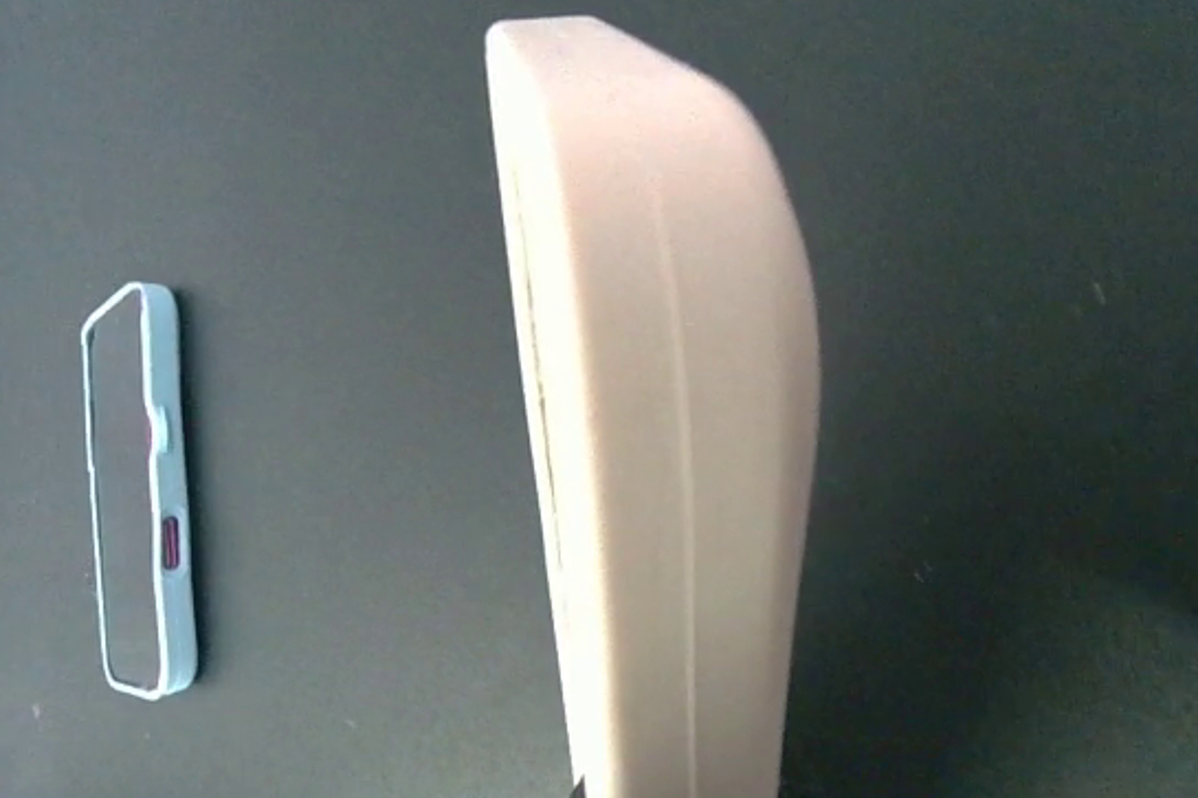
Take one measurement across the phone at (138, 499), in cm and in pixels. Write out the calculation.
True size ~ 15.4 cm
Edge pixels: (127, 284), (150, 699)
Apparent size = sqrt((150 - 127)**2 + (699 - 284)**2) = 416 px
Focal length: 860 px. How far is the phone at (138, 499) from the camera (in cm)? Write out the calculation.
Distance = focal length * true size / apparent size = 860 * 15.4 / 416 = 31.8 cm
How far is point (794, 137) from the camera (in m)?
0.14
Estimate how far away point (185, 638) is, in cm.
30.3
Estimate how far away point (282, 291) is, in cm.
26.3
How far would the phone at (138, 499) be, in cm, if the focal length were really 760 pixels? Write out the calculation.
Distance = focal length * true size / apparent size = 760 * 15.4 / 416 = 28.1 cm
